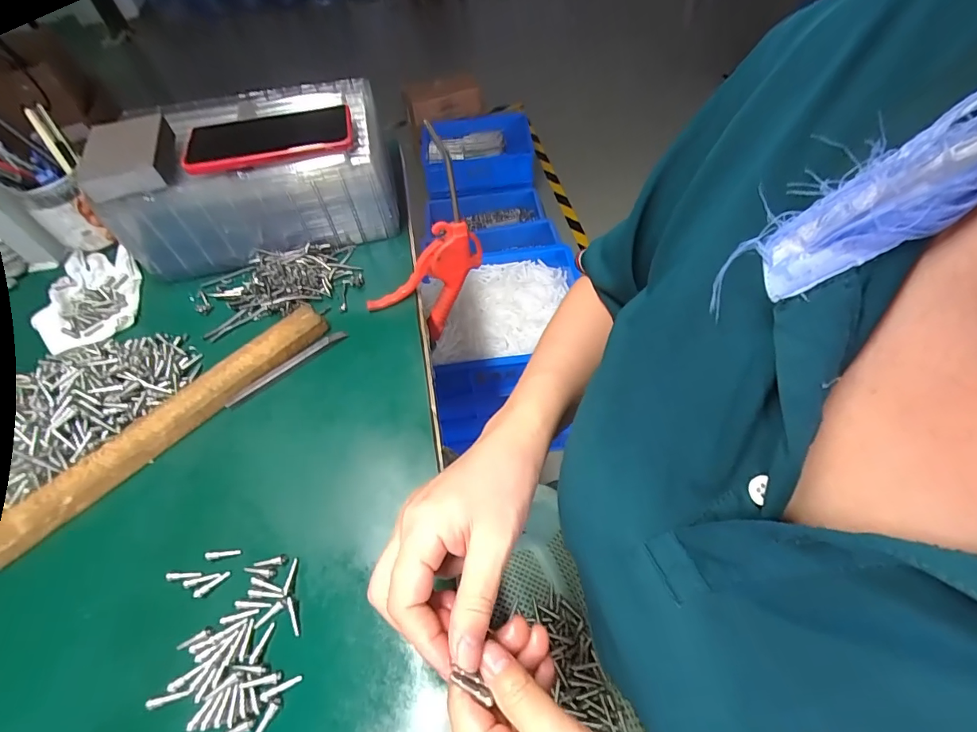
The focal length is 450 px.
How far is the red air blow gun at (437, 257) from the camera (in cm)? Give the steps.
Edges: (433, 126), (372, 312)
Real size: about 19.1 cm
Size in the image = sqrt((433 - 372)^2 + (312 - 126)^2) = 196 px
Depth = focal length * real size / size in the image = 450 * 19.1 / 196 = 43.9 cm
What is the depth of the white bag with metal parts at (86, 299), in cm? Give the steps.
Edges: (32, 317), (137, 316)
Real size: about 11.5 cm
Size in the image = sqrt((137 - 32)^2 + (317 - 316)^2) = 105 px
Depth = focal length * real size / size in the image = 450 * 11.5 / 105 = 49.3 cm
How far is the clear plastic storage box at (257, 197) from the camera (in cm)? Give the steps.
Edges: (93, 211), (388, 151)
Real size: about 34.0 cm
Size in the image = sqrt((388 - 93)^2 + (211 - 151)^2) = 301 px
Depth = focal length * real size / size in the image = 450 * 34.0 / 301 = 50.8 cm
